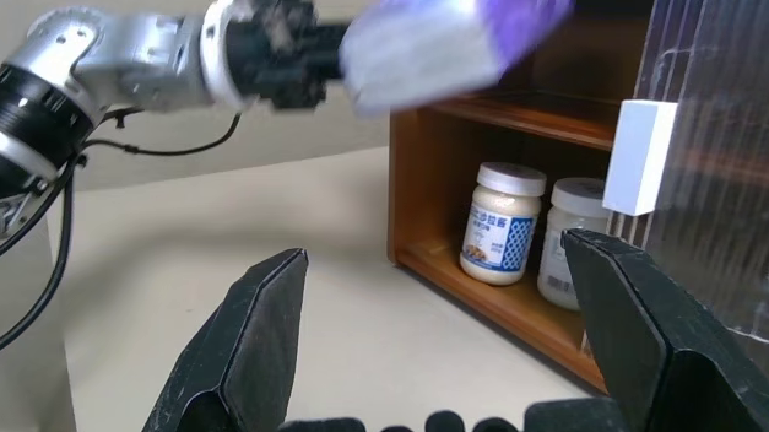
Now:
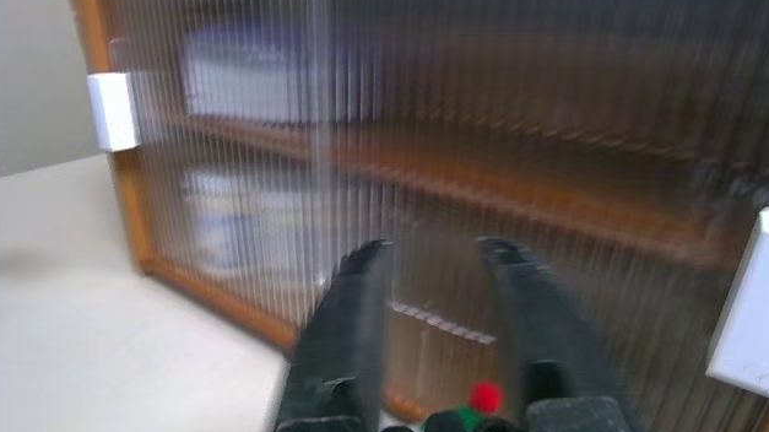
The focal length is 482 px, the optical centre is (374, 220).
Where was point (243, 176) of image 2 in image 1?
[547, 178]
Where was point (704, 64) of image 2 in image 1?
out of view
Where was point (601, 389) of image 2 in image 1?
on the gripper
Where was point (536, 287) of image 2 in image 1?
on the gripper
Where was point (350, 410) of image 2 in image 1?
on the gripper
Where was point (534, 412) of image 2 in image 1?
on the gripper
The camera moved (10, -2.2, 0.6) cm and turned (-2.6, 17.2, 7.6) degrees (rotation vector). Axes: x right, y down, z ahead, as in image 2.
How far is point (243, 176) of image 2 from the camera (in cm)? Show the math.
In image 1: (547, 178)
Lens distortion: small
Corrected for the turn = (547, 178) rotated by (2.6, -17.2, -7.6) degrees = (388, 147)
Parallax in x = 388 − 243 = 145 px
Pixels from centre = 388 − 374 = 14 px
Depth = (focal length × move right − pixels from centre × move ahead) / parallax = (482 × 10 − 14 × 0.6) / 145 = (4820 − 8.4) / 145 = 4811.6 / 145 = 33.2 cm
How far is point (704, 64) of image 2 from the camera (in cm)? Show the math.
In image 1: out of view, so can't triangulate
Depth ≈ 17.5 cm
